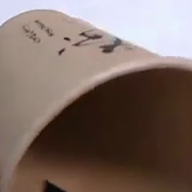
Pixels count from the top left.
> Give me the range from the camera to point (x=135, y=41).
37.1 cm
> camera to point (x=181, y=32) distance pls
37.6 cm
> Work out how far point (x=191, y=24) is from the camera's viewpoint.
37.9 cm
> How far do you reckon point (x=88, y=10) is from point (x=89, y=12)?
0.2 cm
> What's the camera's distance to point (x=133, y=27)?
37.6 cm
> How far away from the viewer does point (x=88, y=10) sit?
38.5 cm
